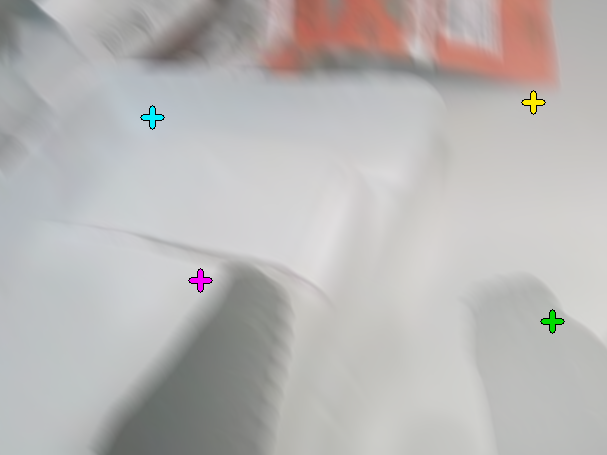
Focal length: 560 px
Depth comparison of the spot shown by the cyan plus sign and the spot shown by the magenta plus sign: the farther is the spot shown by the cyan plus sign.
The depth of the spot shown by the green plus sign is 7.8 cm.
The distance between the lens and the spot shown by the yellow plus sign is 15.9 cm.
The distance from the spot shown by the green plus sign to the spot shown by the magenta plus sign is 7.4 cm.
